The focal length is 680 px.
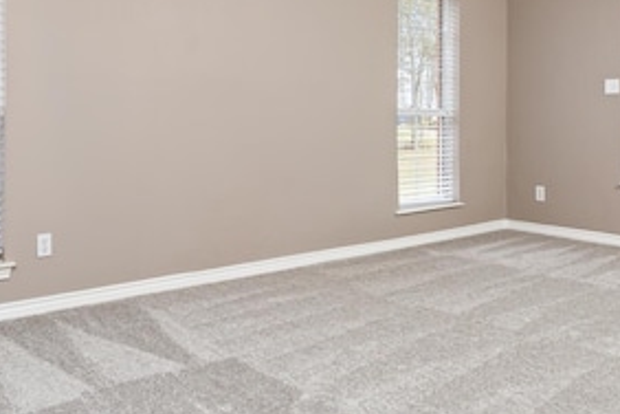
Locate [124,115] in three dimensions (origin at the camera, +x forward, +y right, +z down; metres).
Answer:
(3.91, -1.07, -0.54)

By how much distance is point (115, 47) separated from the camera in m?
3.83

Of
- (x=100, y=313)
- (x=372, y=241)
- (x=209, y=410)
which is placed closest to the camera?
(x=209, y=410)

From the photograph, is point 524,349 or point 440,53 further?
point 440,53

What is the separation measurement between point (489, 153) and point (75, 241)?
147 inches

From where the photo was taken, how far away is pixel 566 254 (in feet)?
16.7

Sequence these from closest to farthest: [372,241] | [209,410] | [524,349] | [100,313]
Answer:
[209,410] → [524,349] → [100,313] → [372,241]

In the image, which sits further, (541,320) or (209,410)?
(541,320)

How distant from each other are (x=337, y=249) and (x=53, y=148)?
7.09 ft

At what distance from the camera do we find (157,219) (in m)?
4.10

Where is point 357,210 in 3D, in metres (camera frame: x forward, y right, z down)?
(5.11, 0.36, 0.01)

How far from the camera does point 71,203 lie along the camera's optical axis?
12.4 ft

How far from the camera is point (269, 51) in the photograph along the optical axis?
14.7 ft

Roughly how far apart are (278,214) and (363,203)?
0.80 m

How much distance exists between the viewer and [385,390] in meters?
2.68

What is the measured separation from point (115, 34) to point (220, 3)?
2.43 ft

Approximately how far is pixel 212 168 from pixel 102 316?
1139mm

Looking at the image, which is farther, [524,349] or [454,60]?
[454,60]

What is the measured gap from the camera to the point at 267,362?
2.99m

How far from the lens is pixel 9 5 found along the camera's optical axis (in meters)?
3.47

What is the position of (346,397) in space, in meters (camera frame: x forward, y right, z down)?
(2.62, 0.14, 0.70)

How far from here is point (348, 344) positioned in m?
3.20

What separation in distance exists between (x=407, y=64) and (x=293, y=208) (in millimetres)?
1604
